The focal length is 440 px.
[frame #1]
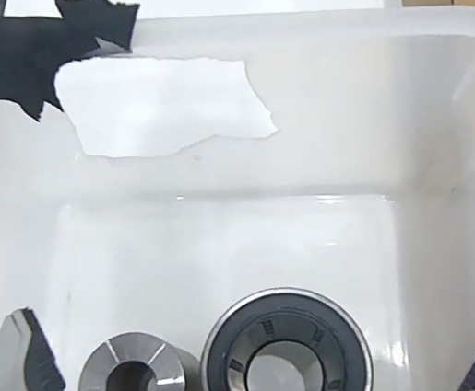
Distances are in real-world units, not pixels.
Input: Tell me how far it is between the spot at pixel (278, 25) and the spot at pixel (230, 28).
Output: Straight line: 1.4 cm.
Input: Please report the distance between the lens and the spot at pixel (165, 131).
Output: Approximately 18.2 cm.
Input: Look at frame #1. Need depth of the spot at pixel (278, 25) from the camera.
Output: I'd say 14.0 cm.
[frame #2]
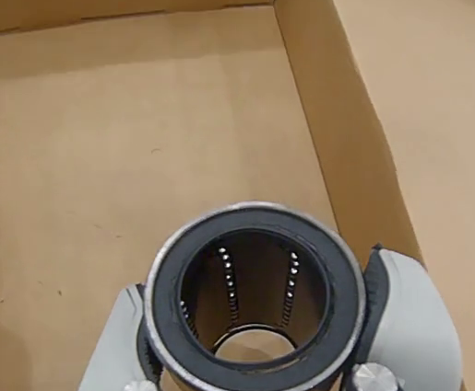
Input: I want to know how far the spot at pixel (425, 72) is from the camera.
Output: Maybe 23.8 cm.
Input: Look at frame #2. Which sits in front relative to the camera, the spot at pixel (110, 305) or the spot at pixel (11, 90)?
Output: the spot at pixel (110, 305)
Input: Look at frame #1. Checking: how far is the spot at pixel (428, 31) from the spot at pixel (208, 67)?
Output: 6.8 cm
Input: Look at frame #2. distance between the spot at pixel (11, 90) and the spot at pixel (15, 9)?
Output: Around 5.2 cm.
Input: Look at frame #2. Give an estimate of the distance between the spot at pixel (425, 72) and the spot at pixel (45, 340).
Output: Around 23.7 cm.
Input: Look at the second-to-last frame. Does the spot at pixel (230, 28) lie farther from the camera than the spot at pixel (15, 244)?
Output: No
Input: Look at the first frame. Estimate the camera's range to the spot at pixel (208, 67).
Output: Roughly 15.2 cm from the viewpoint.
